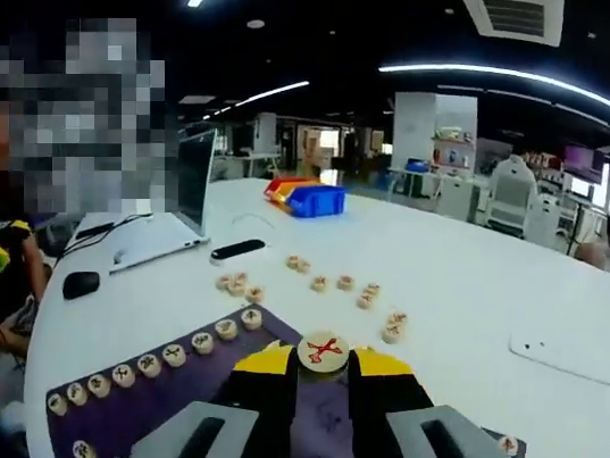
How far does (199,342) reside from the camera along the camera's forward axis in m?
0.243

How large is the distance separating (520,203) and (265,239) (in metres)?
2.449

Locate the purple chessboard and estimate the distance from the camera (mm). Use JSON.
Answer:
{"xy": [168, 401], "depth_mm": 163}

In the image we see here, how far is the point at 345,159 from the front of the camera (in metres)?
5.440

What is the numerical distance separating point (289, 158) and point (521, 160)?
4844mm

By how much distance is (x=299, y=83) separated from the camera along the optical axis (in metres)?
4.426

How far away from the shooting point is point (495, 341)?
22.1cm

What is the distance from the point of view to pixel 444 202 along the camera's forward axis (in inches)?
99.53

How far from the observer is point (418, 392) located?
6.1 cm

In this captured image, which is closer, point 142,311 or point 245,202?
point 142,311

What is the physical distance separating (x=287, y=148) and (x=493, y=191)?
462.0 centimetres

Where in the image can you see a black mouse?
[80,283]

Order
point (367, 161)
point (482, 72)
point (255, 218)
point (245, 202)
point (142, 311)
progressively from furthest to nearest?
point (367, 161)
point (482, 72)
point (245, 202)
point (255, 218)
point (142, 311)

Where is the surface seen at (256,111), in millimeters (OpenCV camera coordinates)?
(-1206, -2807, 5188)

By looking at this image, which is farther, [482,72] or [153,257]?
[482,72]

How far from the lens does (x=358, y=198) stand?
1022mm

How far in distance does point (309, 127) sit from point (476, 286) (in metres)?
5.623

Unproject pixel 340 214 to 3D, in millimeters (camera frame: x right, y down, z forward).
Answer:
(116, -49, 782)

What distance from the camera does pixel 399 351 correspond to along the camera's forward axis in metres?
0.240
